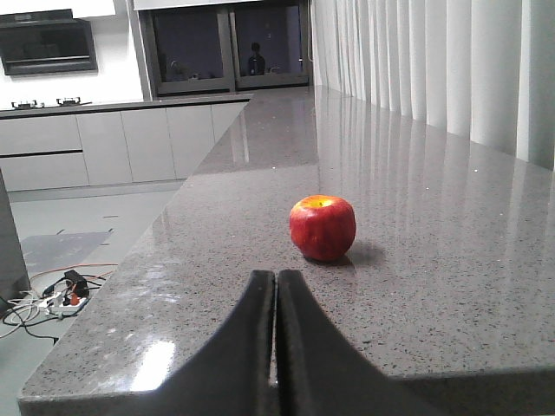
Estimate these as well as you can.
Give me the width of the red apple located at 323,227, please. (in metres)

roughly 0.069 meters

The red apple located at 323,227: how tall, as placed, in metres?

roughly 0.063 meters

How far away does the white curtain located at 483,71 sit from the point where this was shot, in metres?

roughly 0.945 meters

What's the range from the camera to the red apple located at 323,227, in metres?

roughly 0.434 meters

